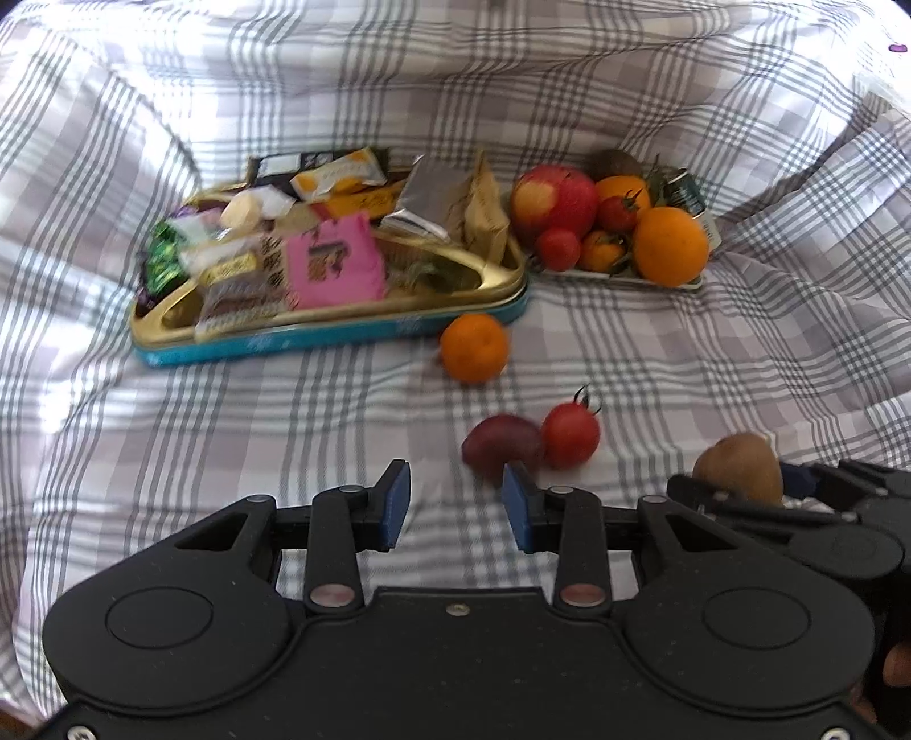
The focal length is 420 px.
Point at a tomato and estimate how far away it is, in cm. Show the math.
Location: (570, 430)
Edge pixels: (566, 403), (576, 466)
Size in the image = √((576 − 566)² + (466 − 403)²) = 64 px
Actual size ≈ 3.6 cm
Distance from the camera = focal length × actual size ÷ size in the image = 420 × 3.6 ÷ 64 = 23.6 cm
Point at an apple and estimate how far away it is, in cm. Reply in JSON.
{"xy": [555, 196], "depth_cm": 30.5}
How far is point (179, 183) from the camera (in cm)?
32.3
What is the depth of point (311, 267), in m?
0.265
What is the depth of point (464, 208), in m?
0.331
